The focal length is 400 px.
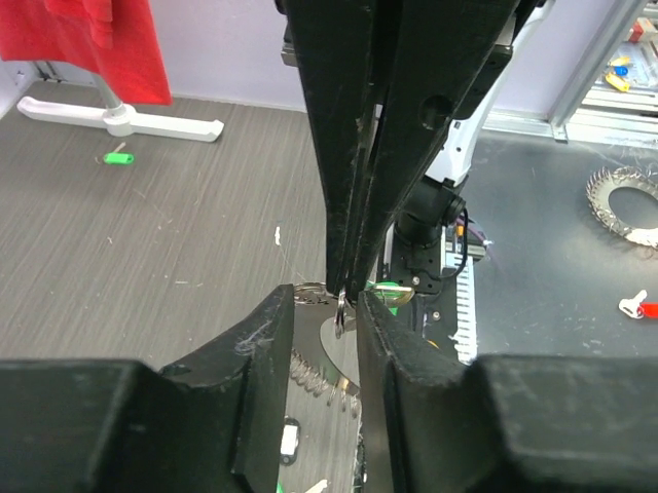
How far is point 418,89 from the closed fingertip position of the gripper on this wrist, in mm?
80

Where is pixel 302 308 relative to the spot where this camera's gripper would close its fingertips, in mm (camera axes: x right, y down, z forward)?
(-9, 9, 24)

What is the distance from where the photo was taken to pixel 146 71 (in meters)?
0.53

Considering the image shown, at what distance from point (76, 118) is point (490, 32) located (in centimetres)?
80.6

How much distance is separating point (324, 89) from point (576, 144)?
0.77 meters

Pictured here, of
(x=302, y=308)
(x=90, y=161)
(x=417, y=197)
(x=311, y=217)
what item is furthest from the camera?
(x=90, y=161)

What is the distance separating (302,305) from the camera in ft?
0.57

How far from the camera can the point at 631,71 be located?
831 mm

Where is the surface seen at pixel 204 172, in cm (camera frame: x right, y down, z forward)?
(-20.6, -12.6, 66.2)

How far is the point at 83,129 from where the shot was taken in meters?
0.71

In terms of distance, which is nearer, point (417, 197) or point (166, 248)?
point (417, 197)

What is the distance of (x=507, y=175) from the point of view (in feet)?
2.20

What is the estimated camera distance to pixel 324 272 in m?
0.57

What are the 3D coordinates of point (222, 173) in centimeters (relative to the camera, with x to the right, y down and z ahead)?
(-17.5, -12.4, 66.2)

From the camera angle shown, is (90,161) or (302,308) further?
(90,161)

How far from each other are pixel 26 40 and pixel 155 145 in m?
0.22

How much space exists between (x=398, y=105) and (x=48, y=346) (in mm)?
570

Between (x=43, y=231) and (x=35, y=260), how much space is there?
0.05m

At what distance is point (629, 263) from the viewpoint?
0.58m

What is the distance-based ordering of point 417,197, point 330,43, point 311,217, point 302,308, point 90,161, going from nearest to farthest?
point 330,43
point 302,308
point 417,197
point 311,217
point 90,161

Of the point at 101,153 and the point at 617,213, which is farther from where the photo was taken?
the point at 101,153

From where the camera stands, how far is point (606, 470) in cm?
3.0

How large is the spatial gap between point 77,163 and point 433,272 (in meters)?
0.60

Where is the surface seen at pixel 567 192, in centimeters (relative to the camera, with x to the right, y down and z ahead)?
(38.9, -9.1, 65.4)

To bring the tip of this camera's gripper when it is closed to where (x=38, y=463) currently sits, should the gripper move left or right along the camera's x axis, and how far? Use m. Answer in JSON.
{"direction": "left", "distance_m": 0.020}

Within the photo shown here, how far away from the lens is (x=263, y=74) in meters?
0.75

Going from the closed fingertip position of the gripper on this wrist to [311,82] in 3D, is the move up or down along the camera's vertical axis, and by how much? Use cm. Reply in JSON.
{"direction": "up", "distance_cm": 5.8}
